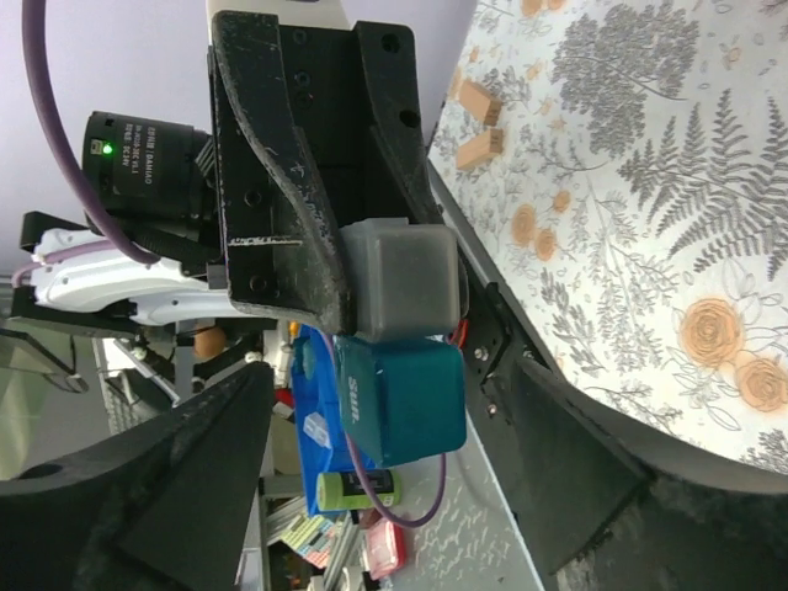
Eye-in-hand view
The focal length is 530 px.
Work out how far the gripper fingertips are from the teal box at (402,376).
About 28 mm.
